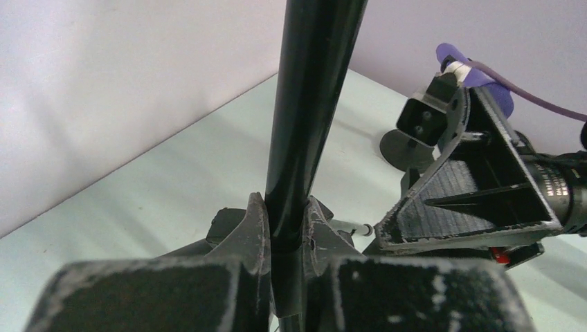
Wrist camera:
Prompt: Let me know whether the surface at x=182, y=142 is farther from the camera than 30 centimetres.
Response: yes

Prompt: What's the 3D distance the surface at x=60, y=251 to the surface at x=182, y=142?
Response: 23.4 centimetres

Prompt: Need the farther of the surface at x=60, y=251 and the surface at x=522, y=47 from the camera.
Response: the surface at x=522, y=47

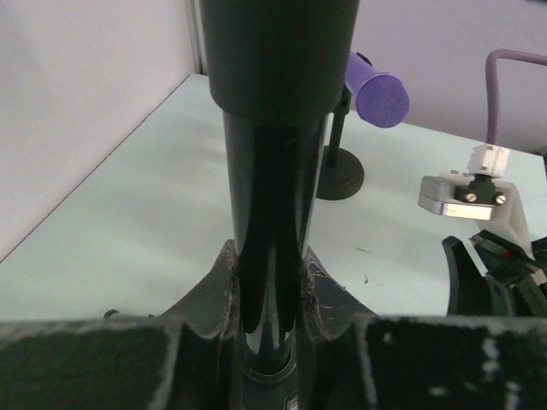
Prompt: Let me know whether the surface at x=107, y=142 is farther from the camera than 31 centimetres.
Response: yes

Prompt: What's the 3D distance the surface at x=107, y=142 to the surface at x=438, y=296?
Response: 54.7 centimetres

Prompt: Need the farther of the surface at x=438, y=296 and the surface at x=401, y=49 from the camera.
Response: the surface at x=401, y=49

